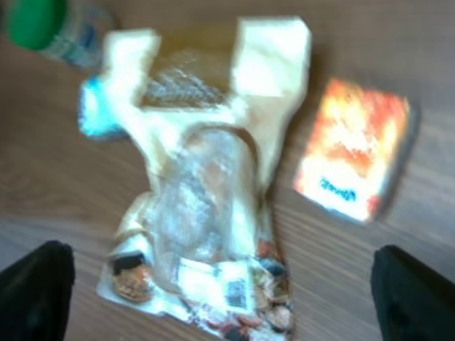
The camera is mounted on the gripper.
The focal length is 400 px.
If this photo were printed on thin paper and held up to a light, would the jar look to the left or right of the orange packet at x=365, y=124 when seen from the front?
left

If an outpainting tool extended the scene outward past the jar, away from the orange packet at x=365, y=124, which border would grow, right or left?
left

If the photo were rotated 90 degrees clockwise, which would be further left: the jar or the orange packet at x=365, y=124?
the orange packet

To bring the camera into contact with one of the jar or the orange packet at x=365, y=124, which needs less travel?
the orange packet

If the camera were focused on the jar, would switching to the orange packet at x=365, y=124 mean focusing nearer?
yes

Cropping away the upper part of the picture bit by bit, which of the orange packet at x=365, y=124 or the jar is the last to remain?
the orange packet

